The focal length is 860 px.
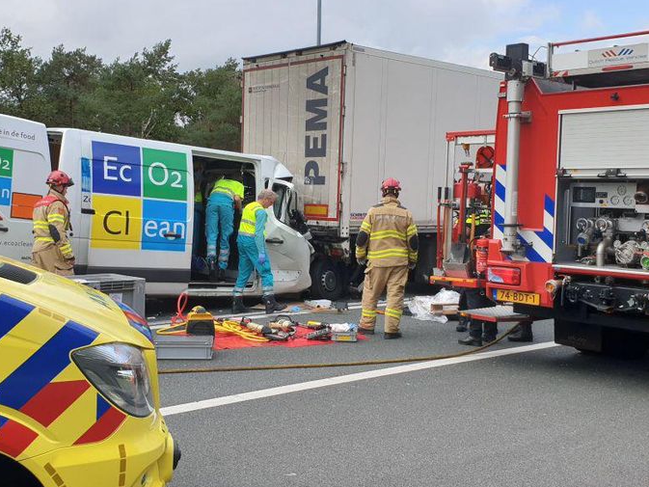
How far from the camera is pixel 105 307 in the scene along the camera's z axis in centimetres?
341

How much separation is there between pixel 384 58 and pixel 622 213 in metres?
6.09

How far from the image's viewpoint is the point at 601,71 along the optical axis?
760 centimetres

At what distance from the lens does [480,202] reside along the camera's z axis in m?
9.47

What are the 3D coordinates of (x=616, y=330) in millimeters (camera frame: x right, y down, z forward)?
(2842, 846, 8569)

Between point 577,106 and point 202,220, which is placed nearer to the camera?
point 577,106

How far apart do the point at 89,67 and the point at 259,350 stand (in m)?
38.1

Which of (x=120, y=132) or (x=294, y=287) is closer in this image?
(x=294, y=287)

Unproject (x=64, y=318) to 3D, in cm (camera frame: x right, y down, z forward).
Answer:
(-89, 26, 289)

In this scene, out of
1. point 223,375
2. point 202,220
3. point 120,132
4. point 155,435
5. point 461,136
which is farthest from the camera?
point 120,132

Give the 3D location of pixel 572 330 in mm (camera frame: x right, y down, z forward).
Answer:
(2372, 833, 8412)

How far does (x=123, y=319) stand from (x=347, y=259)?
9.96m

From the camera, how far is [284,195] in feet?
41.3

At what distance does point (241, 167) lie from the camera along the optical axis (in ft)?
40.5

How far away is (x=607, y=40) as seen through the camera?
24.8ft

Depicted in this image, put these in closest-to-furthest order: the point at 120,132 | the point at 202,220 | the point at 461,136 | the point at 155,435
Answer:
the point at 155,435 → the point at 461,136 → the point at 202,220 → the point at 120,132

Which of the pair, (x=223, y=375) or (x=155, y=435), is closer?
(x=155, y=435)

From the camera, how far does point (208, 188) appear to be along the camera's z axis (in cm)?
1223

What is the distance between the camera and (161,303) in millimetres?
11867

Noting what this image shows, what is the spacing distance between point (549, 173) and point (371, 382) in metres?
2.46

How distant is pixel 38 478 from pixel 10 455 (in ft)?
0.41

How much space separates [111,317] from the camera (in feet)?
10.6

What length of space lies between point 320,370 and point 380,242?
2595 mm
